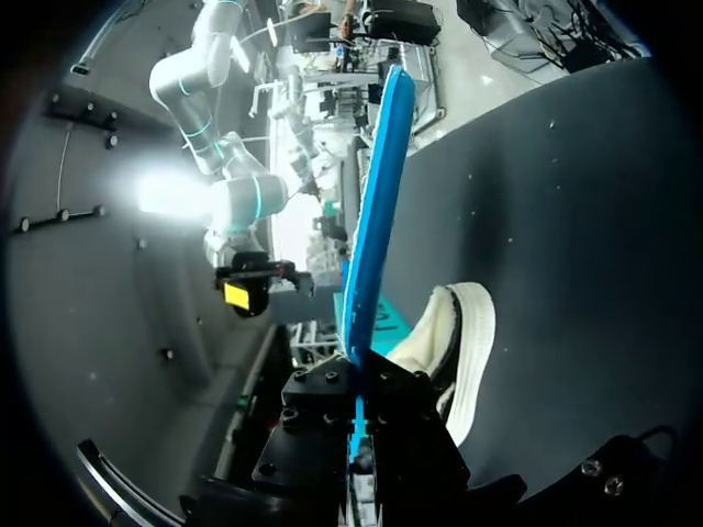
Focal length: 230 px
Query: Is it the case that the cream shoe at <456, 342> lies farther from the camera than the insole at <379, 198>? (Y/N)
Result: Y
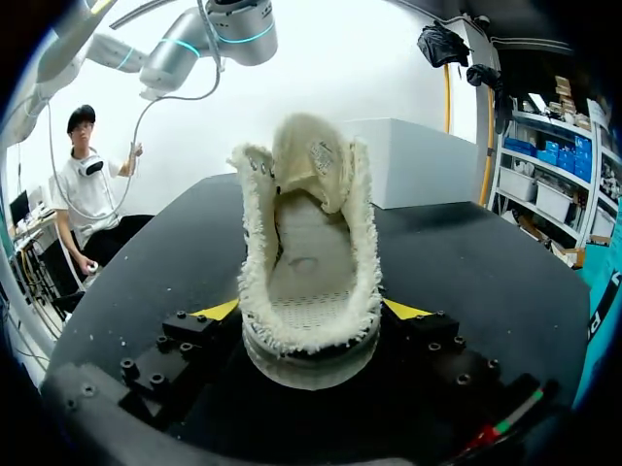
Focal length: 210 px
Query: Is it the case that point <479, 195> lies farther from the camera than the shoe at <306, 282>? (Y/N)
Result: Y
